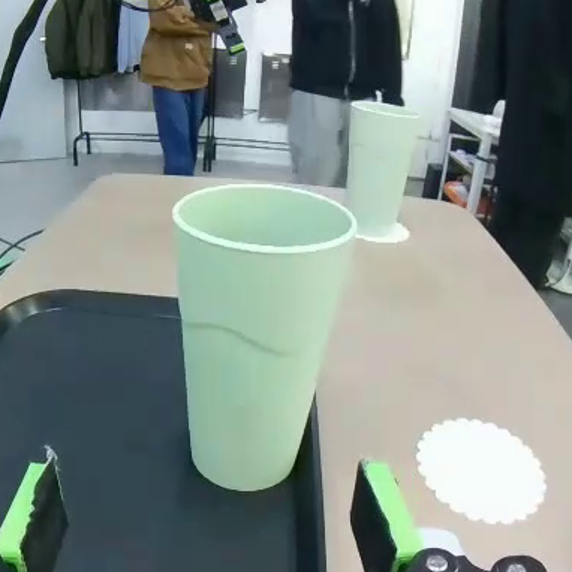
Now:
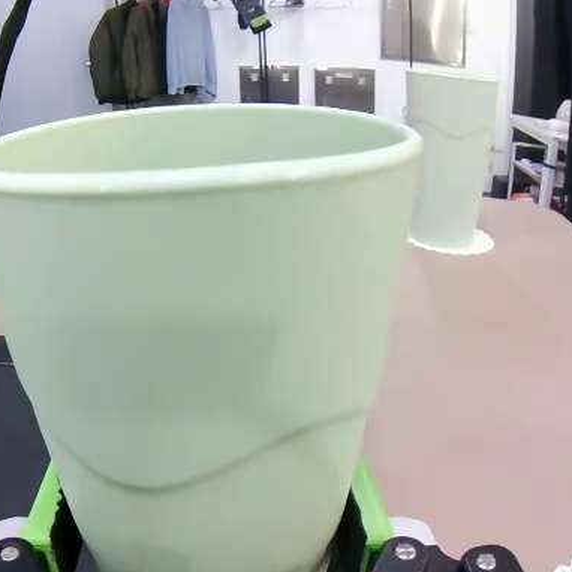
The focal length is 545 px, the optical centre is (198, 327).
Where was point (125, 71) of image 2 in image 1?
[78, 49]
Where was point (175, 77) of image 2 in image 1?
[125, 56]
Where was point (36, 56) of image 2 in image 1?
out of view
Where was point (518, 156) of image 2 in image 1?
[454, 147]
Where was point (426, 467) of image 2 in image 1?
[353, 371]
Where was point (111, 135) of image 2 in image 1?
[225, 193]
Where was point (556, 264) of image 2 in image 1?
[456, 252]
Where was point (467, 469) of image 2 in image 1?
[379, 373]
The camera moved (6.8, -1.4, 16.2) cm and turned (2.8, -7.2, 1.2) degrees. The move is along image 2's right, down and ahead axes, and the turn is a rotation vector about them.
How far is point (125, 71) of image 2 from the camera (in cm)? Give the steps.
Same point in image 1: (78, 49)
Lens distortion: too large to triangulate
Estimated depth ≈ 349.4 cm
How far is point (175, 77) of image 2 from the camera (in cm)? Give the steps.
Same point in image 1: (125, 56)
Lens distortion: too large to triangulate
Estimated depth ≈ 359.2 cm
